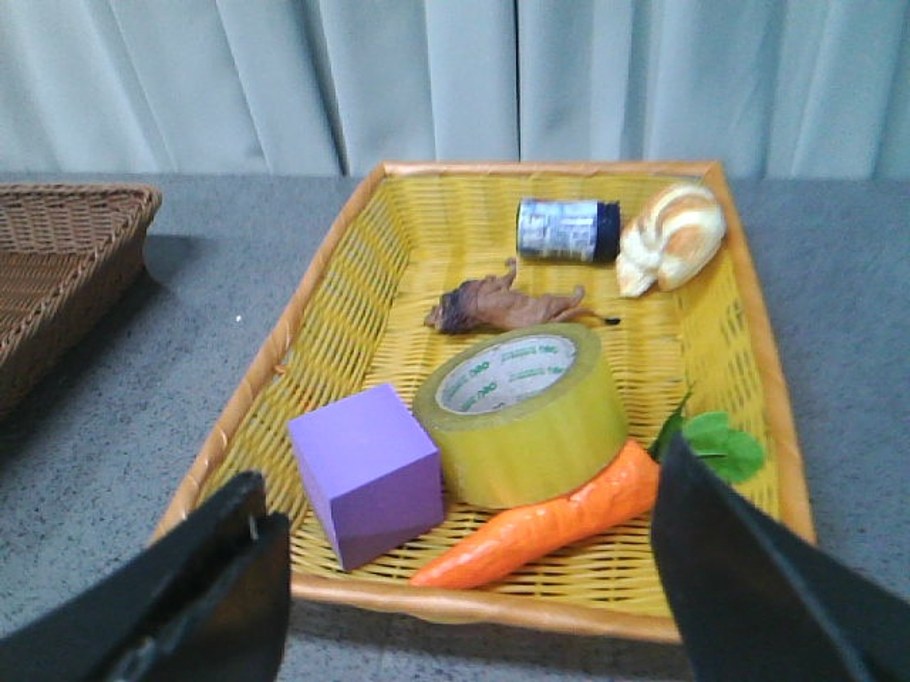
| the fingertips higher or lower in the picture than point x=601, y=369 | lower |
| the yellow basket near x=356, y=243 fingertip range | 428 mm |
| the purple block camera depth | 322 mm |
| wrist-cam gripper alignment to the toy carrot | 43 mm to the right; 138 mm down |
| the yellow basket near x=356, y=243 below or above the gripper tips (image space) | above |
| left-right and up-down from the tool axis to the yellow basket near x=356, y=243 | 77 mm to the left; 57 mm down |
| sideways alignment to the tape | 30 mm to the right |
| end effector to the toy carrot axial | 187 mm |
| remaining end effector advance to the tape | 201 mm |
